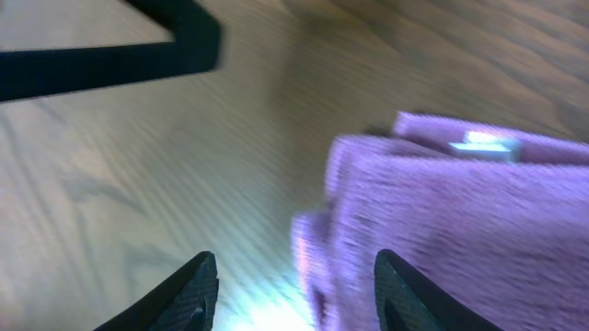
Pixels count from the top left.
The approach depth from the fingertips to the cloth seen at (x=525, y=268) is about 20 mm.
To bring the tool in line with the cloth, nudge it right.
